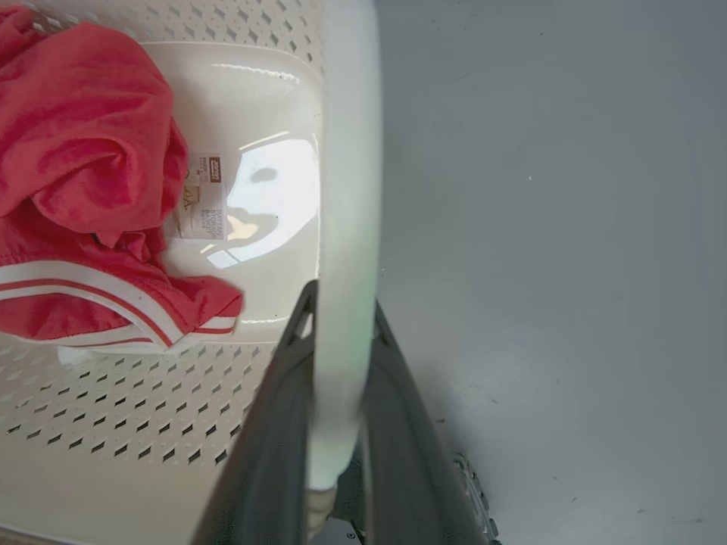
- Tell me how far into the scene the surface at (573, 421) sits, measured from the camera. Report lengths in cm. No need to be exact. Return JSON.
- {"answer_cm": 49}
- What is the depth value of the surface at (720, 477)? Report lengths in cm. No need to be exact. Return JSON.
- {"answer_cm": 48}
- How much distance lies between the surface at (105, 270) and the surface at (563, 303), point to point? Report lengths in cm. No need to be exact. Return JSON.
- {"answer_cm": 46}
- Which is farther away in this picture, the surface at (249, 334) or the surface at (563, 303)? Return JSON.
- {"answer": "surface at (563, 303)"}
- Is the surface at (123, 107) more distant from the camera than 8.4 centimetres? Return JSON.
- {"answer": true}
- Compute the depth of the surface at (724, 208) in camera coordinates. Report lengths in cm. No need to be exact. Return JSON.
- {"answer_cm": 42}
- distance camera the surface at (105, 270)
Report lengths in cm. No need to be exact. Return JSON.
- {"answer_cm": 19}
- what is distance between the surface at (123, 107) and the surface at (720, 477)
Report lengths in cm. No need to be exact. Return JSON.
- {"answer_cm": 73}
